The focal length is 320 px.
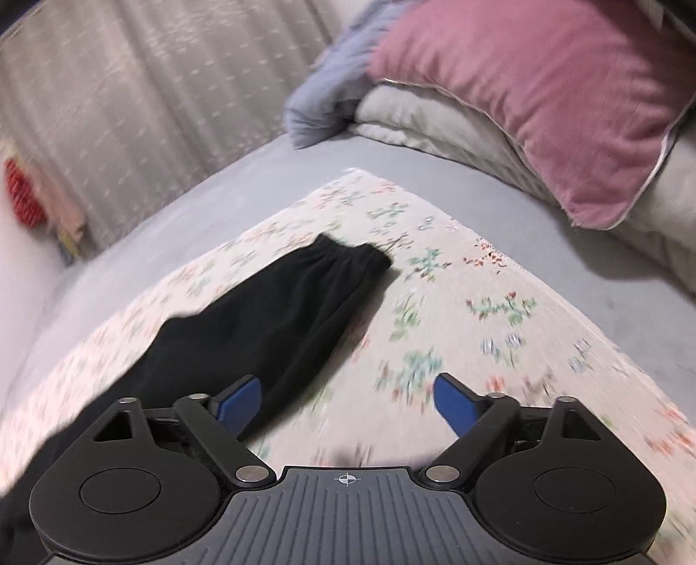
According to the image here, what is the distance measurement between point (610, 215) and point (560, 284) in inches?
2.54

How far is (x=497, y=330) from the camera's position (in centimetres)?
18.3

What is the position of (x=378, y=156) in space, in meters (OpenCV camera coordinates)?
(0.048, -0.234, 0.478)

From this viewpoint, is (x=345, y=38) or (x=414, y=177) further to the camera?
(x=345, y=38)

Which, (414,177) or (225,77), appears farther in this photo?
(225,77)

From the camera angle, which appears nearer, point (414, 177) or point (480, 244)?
point (480, 244)

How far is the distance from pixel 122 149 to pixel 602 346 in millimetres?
2291

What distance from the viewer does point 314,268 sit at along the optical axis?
27.8 centimetres

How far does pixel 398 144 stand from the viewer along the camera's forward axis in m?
0.479

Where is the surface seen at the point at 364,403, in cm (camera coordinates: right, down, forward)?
(1.0, 6.1, 18.5)

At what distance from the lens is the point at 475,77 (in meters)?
0.189

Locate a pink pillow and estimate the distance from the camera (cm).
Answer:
(544,100), 13.5 cm

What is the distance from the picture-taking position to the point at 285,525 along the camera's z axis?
0.043m

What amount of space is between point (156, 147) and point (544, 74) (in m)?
2.091

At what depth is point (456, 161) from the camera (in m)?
0.365

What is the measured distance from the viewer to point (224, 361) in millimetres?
250

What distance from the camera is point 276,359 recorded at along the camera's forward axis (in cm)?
22.9

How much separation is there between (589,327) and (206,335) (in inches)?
12.02
